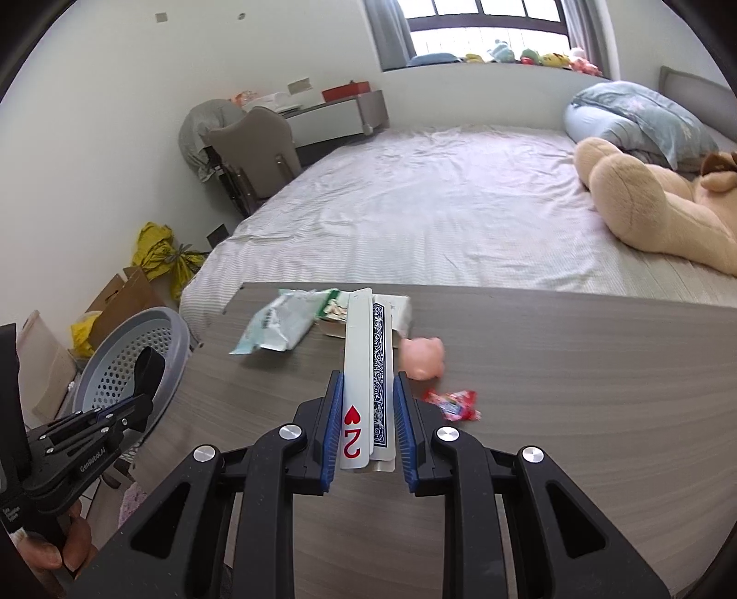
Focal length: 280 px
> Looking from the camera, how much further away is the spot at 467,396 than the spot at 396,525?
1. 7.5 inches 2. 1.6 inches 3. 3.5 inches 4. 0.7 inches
2
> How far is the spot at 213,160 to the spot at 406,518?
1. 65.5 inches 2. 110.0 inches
1
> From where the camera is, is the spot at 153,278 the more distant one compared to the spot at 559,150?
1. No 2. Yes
2
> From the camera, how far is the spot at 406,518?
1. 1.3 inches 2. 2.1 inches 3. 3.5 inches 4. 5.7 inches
4
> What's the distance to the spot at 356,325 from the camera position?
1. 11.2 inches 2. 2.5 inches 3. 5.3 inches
3
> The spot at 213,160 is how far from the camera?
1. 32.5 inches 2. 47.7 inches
2
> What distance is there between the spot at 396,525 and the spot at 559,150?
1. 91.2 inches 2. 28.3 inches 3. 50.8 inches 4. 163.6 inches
3
